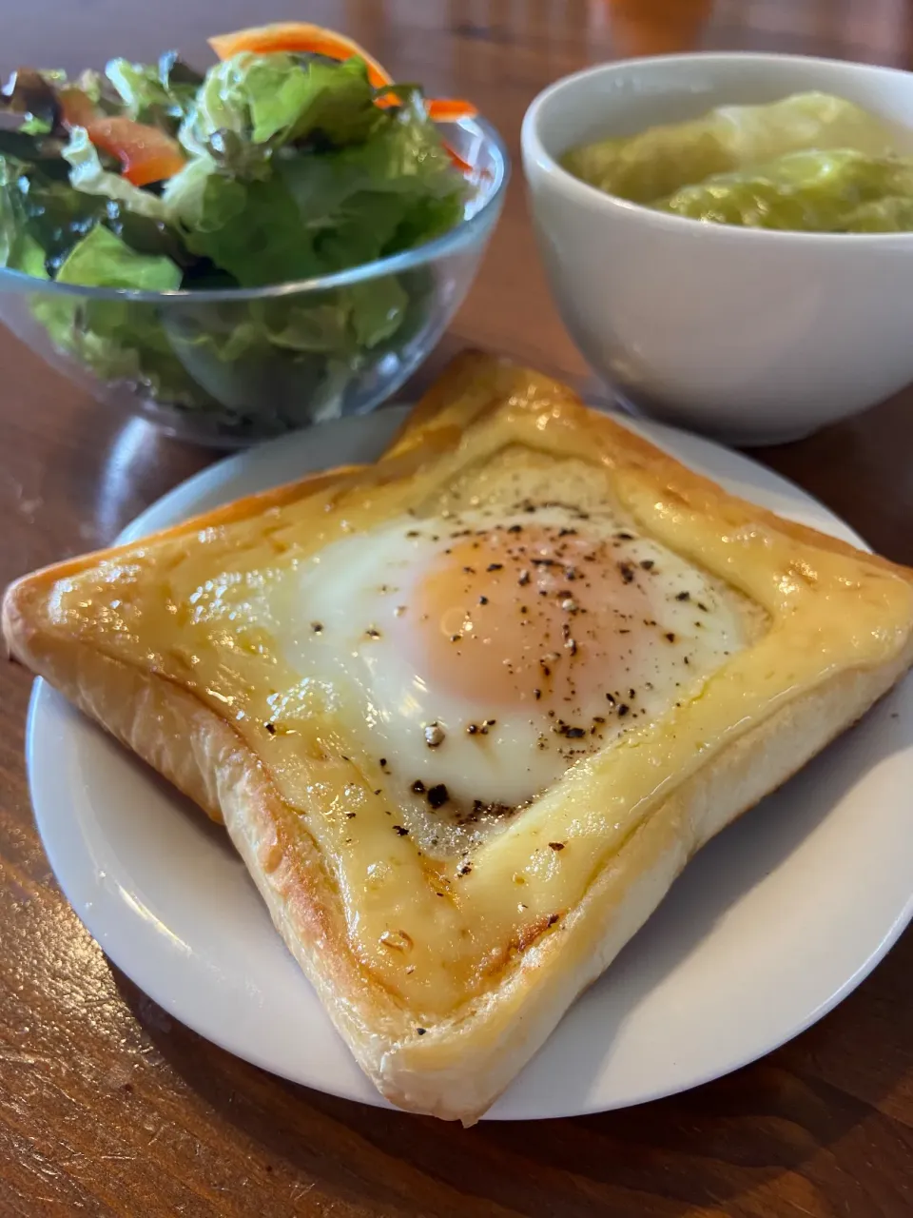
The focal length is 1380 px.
What depth does the camera see the shredded carrot at (x=331, y=50) at (cm)?
Answer: 29.5 cm.
What depth does the camera see the egg yolk at (cm)?
Answer: 23.0 cm.
What depth does the camera see the egg white at (cm)?
Answer: 22.1 cm.
What depth does the camera see the point at (x=542, y=747) at (cm)?
Answer: 21.8 cm.
What depth does the camera see the point at (x=491, y=333) at (cm)?
Answer: 31.7 cm.
What depth does the camera see the point at (x=446, y=998) at (cm)?
Answer: 19.0 cm.
how far is it the egg yolk at (x=529, y=617) to the shredded carrot at (x=331, y=50)
Use cm.
Answer: 14.2 cm.
How long would a straight line from the point at (x=542, y=747) to the egg white at (x=438, y=716) be (cm)?
Answer: 1.7 cm.
